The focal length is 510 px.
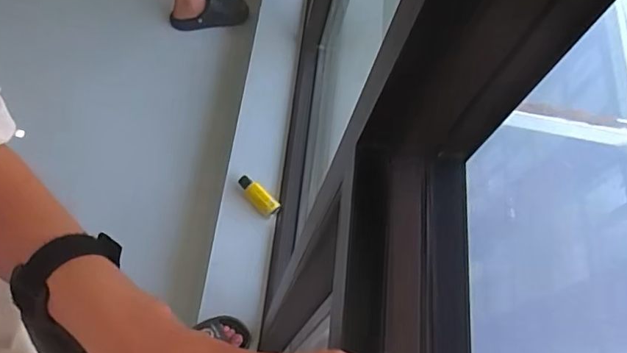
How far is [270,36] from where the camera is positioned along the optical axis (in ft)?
5.752

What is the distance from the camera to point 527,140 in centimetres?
257.9

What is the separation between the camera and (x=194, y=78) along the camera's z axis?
2314 mm

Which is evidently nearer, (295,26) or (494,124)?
(494,124)

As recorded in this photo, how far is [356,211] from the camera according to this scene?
0.448 m

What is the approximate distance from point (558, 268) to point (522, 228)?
24.8 centimetres

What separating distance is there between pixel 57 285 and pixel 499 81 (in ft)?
0.992

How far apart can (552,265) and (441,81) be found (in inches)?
96.09

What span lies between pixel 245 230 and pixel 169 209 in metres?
1.314

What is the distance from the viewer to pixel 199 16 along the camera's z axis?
1.727 metres

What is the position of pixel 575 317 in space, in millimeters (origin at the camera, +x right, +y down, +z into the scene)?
(1139, 619, 2354)

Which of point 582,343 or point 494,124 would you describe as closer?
point 494,124

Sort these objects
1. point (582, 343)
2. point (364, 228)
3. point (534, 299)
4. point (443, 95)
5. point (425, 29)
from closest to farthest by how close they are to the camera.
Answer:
point (425, 29)
point (443, 95)
point (364, 228)
point (582, 343)
point (534, 299)

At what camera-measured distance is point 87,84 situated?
2451mm

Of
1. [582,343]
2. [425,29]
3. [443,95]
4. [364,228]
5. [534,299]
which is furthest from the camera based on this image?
[534,299]

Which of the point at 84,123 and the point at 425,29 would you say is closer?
the point at 425,29

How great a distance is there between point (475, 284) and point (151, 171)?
5.669 ft

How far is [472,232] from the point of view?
273.5cm

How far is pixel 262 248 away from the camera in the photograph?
1.412 meters

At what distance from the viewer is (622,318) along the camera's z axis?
2248mm

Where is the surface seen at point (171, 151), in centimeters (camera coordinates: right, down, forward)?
(-71.7, -12.8, 252.4)

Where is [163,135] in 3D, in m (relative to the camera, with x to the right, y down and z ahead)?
(-0.748, -0.203, 2.491)

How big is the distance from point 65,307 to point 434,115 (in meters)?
0.275
